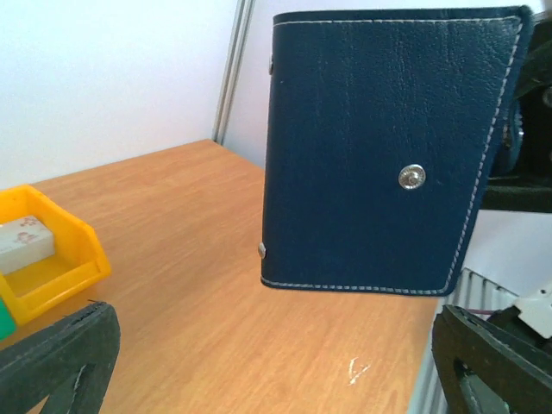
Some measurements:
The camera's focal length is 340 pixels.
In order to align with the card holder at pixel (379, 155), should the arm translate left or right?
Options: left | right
right
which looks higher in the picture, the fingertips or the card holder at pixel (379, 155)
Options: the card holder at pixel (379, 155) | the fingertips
the card holder at pixel (379, 155)
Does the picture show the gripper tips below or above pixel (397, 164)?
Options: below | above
below
